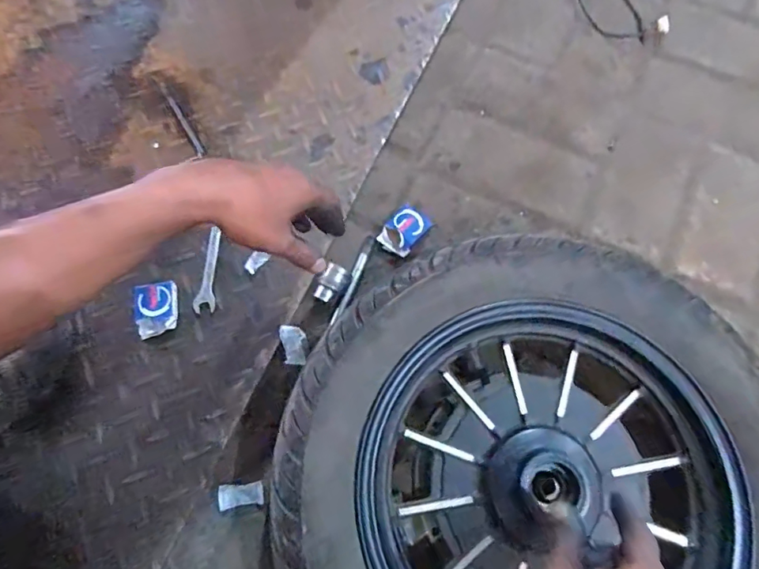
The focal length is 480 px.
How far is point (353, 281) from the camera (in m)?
0.54
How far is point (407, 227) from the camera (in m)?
0.55
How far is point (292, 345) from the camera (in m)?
0.53
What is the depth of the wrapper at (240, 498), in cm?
48.4
